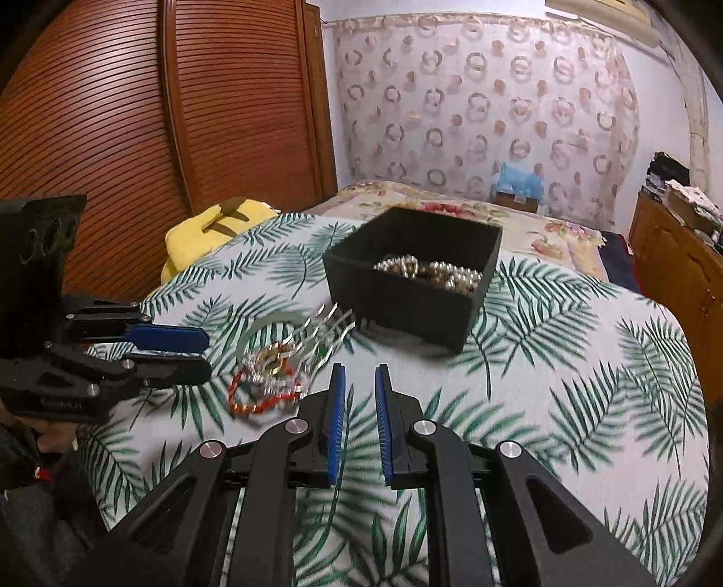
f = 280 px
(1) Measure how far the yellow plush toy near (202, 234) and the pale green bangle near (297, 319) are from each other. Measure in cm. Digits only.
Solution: 54.0
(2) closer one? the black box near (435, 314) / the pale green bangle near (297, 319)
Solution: black box
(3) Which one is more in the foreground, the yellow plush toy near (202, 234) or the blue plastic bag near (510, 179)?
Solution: yellow plush toy
